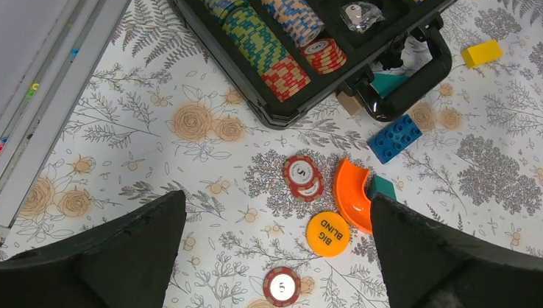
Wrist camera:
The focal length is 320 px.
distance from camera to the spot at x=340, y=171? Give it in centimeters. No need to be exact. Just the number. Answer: 35
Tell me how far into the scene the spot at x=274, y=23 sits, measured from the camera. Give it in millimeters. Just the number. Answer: 330
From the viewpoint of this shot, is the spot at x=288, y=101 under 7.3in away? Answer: no
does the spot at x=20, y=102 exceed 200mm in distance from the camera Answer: yes
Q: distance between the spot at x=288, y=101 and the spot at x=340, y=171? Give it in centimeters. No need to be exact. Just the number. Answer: 10
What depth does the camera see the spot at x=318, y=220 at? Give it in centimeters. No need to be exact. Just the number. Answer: 34
